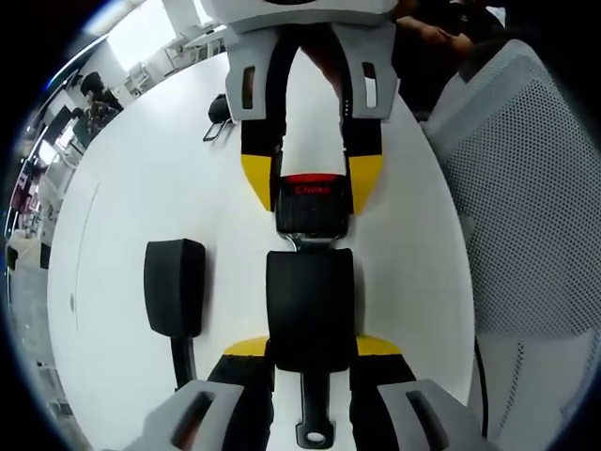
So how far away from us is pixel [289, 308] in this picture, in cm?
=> It's roughly 9.8 cm from the lens.
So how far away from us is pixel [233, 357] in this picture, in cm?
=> It's roughly 7.6 cm from the lens.
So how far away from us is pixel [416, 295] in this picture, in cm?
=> It's roughly 12.4 cm from the lens.
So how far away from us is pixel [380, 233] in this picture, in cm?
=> It's roughly 13.9 cm from the lens.
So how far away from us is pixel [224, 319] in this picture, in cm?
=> It's roughly 12.9 cm from the lens.
